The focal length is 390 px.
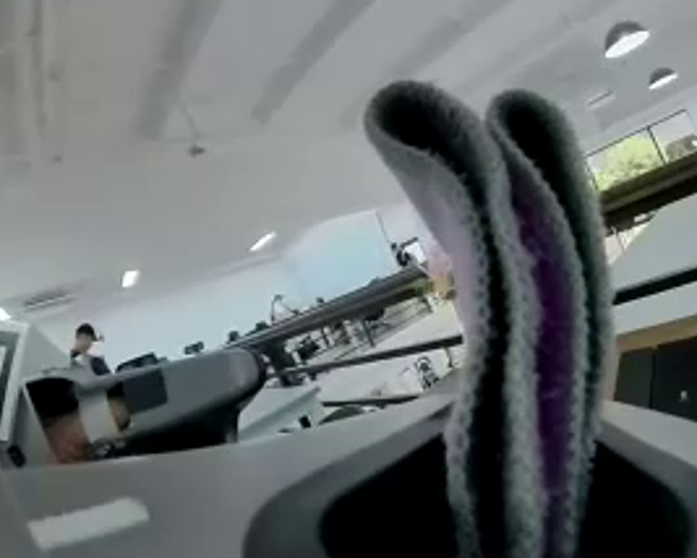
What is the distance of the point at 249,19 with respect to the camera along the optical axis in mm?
3907

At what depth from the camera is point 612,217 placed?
75.2cm

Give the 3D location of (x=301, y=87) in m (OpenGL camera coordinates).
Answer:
(-0.767, 2.543, -5.281)

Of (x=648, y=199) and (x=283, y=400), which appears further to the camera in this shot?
(x=283, y=400)

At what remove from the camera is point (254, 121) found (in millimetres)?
5826

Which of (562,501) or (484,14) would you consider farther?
(484,14)

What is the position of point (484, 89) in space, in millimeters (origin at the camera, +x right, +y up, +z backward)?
(2048, 3101, -5771)

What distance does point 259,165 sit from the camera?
250.34 inches

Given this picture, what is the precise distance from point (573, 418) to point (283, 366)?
9.171 feet

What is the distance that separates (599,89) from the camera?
5.502 metres

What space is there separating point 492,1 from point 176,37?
3.709 meters

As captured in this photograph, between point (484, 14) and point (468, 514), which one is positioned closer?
point (468, 514)

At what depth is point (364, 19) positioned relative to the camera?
4.197 meters

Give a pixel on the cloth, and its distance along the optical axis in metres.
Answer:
(515, 405), 0.073 metres

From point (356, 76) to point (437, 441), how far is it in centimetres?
588.8

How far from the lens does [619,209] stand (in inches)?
28.66

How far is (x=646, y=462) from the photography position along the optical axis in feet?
0.197

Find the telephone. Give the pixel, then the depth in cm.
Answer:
(677,374), 37.5 cm

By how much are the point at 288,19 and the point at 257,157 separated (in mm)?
2501
